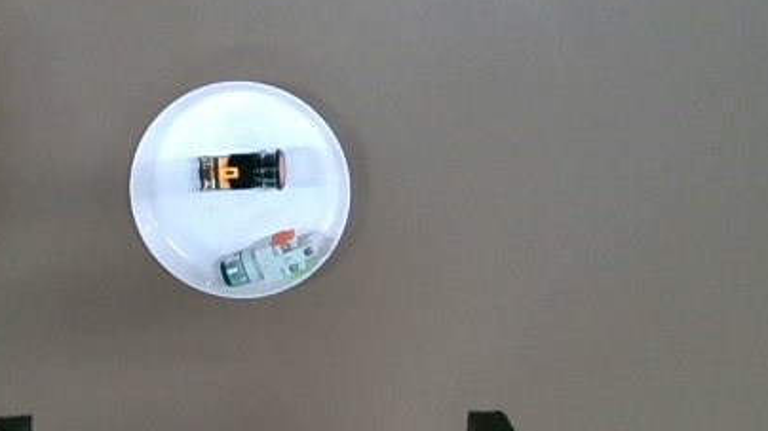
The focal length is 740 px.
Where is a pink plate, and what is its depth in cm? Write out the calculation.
Pixel: (172, 206)
Edges: (130, 190), (350, 190)
Size in pixels = 350 − 130 = 220 px
True size ≈ 18.6 cm
Distance from the camera = focal length × true size ÷ size in pixels = 740 × 18.6 ÷ 220 = 62.6 cm
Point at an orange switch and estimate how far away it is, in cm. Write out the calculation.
Pixel: (242, 169)
Edges: (198, 172), (284, 169)
Size in pixels = √((284 − 198)² + (172 − 169)²) = 86 px
True size ≈ 7.1 cm
Distance from the camera = focal length × true size ÷ size in pixels = 740 × 7.1 ÷ 86 = 61.1 cm
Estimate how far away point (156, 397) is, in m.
0.665
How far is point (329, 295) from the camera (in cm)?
64.5
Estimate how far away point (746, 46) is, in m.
0.599
